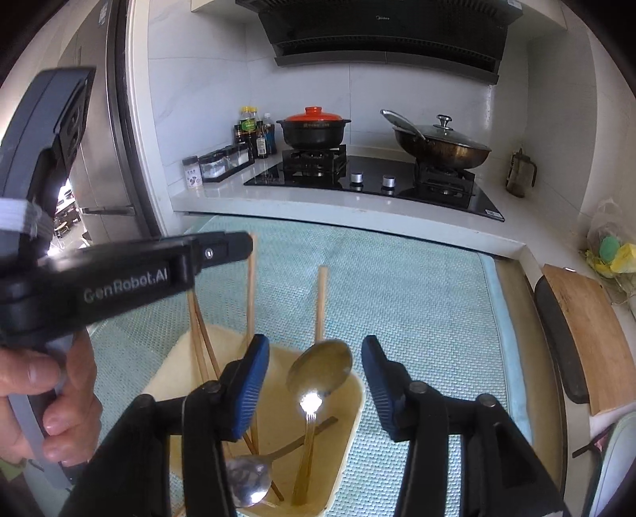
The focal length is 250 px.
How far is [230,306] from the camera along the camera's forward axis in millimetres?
396

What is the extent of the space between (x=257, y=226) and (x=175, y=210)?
0.370 metres

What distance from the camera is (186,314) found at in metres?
0.381

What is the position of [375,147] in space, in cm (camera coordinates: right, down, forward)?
(26.3, -54.7, 92.5)

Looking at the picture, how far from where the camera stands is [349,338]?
33.9cm

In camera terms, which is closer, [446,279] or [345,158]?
[446,279]

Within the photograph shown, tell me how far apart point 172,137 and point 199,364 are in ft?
2.554

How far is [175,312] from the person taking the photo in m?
0.383

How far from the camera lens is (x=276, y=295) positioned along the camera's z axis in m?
0.413

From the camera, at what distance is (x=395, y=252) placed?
483 millimetres

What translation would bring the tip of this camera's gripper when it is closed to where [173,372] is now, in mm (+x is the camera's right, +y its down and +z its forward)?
(-124, 49, 47)

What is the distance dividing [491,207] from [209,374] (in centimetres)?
74.8

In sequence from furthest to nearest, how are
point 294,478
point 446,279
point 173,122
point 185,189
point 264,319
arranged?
point 185,189 > point 173,122 > point 446,279 > point 264,319 > point 294,478

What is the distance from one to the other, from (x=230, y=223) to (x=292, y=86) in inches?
29.19

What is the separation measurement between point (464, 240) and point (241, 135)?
3.064ft

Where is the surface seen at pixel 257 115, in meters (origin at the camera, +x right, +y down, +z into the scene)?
(-0.265, -0.747, 0.941)

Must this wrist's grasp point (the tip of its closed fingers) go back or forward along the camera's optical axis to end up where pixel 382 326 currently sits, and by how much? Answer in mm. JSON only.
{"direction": "forward", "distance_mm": 221}

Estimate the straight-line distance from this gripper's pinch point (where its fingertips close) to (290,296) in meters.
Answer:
0.284

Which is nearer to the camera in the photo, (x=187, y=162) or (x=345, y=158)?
(x=187, y=162)

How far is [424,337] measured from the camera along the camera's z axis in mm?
330

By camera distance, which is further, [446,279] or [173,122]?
[173,122]

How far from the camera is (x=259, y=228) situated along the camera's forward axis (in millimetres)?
584

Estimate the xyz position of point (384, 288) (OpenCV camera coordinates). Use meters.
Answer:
(0.124, 0.022, 0.415)

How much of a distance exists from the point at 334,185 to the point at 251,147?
21.41 inches

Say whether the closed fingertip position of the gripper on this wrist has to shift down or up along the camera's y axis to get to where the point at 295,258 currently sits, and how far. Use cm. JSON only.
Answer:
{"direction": "up", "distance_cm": 6.9}

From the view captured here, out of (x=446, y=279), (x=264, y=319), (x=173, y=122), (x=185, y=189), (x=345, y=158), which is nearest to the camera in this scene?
(x=264, y=319)

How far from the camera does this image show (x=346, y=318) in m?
0.367
